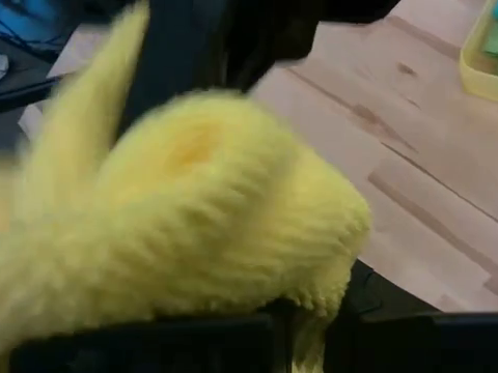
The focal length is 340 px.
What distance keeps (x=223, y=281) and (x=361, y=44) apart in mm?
413

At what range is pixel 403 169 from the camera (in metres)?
0.365

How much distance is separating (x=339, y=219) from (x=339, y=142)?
0.344m

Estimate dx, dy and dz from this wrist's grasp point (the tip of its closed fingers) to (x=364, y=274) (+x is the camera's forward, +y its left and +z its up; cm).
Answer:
(-3.5, -0.7, -0.1)

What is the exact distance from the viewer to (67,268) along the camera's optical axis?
0.214 ft

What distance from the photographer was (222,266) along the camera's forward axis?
0.073m

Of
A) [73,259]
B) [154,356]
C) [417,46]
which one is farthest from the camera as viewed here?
[417,46]

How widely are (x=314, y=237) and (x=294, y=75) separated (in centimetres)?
40.1

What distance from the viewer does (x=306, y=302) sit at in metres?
0.077

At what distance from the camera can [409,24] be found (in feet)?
1.257

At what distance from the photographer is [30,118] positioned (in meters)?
0.681

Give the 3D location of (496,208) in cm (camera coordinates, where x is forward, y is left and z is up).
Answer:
(32.0, -24.9, -2.3)

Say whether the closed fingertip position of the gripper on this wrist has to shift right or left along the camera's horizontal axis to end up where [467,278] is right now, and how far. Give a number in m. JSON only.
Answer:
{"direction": "right", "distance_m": 0.202}

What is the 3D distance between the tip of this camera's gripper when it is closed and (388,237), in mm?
291

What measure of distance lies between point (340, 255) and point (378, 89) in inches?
14.26

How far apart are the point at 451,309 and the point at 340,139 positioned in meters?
0.218

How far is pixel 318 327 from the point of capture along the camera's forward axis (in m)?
0.078

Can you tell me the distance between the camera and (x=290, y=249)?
76 mm

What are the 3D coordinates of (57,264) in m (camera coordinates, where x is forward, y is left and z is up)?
(0.065, 0.036, -0.015)

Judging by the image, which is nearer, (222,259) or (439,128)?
(222,259)

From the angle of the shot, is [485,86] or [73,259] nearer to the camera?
[73,259]

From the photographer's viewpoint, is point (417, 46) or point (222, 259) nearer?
point (222, 259)

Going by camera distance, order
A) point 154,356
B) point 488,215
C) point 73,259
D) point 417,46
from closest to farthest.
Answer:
point 154,356 < point 73,259 < point 488,215 < point 417,46

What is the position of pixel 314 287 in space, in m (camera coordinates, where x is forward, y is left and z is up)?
(0.077, -0.015, -0.023)

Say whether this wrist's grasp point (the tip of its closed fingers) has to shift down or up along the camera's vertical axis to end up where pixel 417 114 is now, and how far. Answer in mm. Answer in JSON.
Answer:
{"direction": "up", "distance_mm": 99}

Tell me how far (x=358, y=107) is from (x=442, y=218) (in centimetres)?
15.8

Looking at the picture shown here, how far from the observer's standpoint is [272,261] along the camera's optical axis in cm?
7.6
